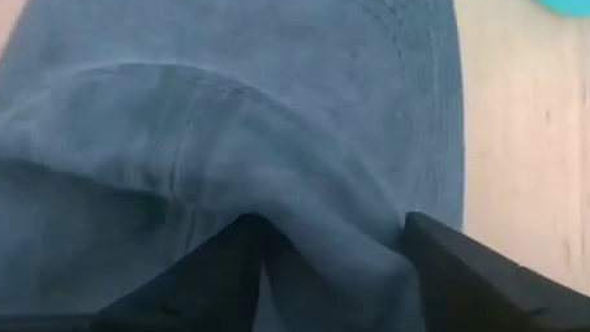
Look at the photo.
Q1. the depth at pixel (22, 229)? A rough figure will do. Don't use digits.
A1. eleven centimetres

Q2. Which of pixel (186, 121) and pixel (577, 34) is at the front, depth-wise?
A2. pixel (186, 121)

Q3. How far is pixel (186, 121) from pixel (446, 231)? A rough figure will do. Don't use digits.
A3. seven centimetres

Q4. Compute the depth of pixel (89, 1) in camera coordinates. A rough figure will do. Don't use digits.
A4. thirteen centimetres

